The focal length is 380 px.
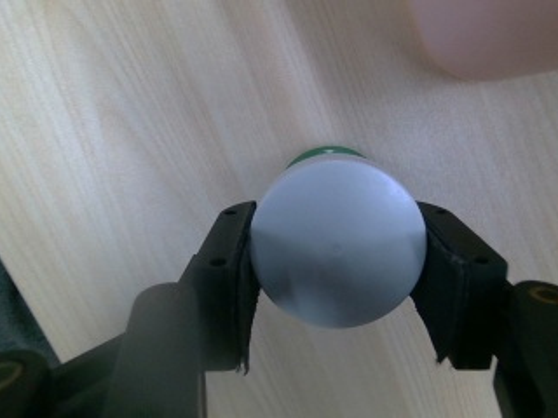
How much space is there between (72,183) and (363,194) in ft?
0.400

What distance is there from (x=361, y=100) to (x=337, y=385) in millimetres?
118

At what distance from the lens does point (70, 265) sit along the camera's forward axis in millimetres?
159

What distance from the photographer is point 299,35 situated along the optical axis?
13.1 cm

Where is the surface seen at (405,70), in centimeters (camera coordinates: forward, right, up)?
(13.0, 4.4, 4.8)

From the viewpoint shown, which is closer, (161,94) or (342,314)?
(342,314)

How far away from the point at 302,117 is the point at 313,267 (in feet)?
0.238

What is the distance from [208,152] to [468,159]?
96 mm

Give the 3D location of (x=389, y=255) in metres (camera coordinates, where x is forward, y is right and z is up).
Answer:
(0.079, 0.023, -0.010)

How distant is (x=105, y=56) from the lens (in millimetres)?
139

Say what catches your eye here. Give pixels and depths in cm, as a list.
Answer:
- white-capped bottle (335,253): 8.0 cm

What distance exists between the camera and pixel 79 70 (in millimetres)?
141

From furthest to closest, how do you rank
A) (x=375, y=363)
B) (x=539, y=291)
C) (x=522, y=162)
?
(x=375, y=363)
(x=522, y=162)
(x=539, y=291)

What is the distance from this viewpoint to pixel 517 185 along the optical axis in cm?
13.5

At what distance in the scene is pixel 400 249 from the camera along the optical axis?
79 millimetres

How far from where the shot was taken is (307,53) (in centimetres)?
13.2

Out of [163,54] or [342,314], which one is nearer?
[342,314]

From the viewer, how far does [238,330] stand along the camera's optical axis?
7.5cm
